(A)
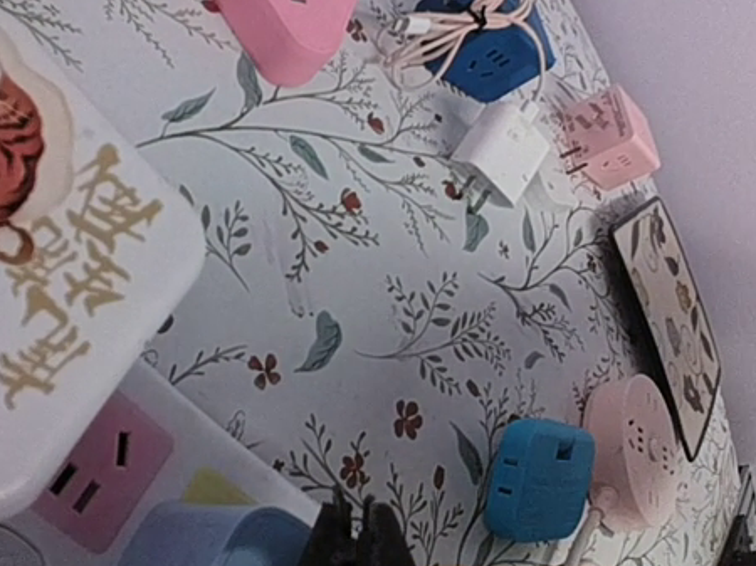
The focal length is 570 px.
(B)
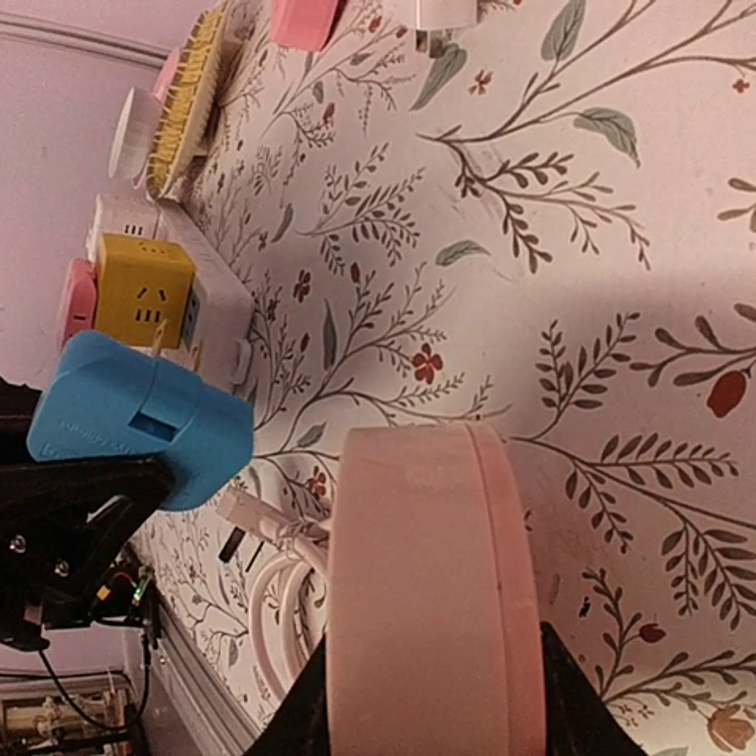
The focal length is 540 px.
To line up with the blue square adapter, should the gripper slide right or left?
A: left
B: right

A

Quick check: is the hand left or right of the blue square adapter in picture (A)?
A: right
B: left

B

